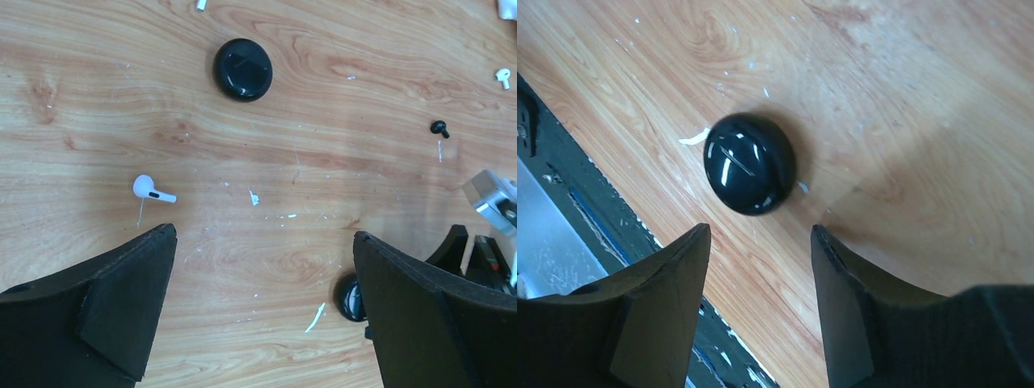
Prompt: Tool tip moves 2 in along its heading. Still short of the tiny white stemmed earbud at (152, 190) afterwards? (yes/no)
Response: yes

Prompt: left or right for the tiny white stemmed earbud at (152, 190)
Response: left

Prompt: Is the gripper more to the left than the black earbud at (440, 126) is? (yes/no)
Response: yes

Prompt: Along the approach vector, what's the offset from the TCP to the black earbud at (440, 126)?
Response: 8.7 in

